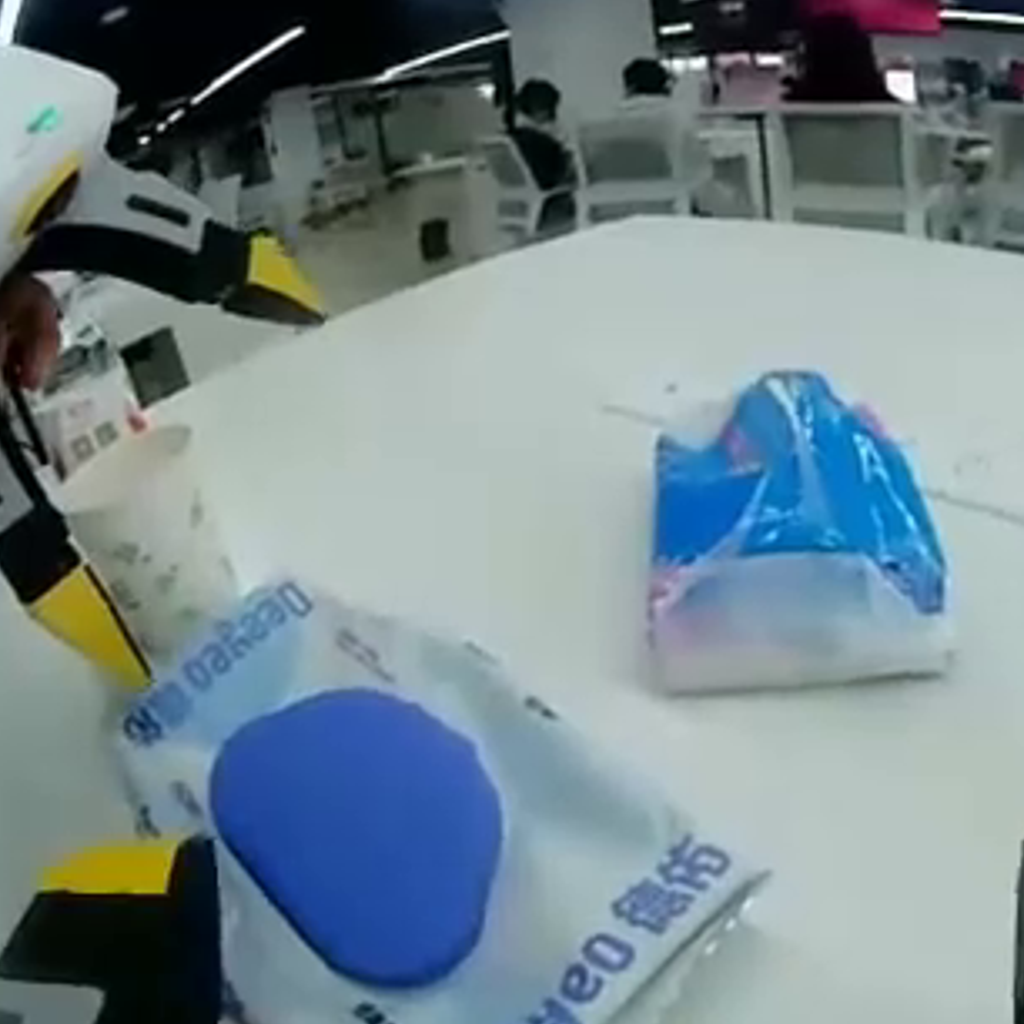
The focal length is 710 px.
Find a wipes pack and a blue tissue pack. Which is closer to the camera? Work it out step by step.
Wipes pack: at (453, 888), depth ~ 15.8 cm
Blue tissue pack: at (794, 543), depth ~ 20.0 cm
Compare the depths: 15.8 < 20.0
Closer to the camera: wipes pack
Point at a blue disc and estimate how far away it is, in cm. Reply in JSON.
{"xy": [356, 804], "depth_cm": 18.0}
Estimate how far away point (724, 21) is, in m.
2.80
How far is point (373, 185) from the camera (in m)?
4.21
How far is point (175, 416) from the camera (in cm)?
52.5
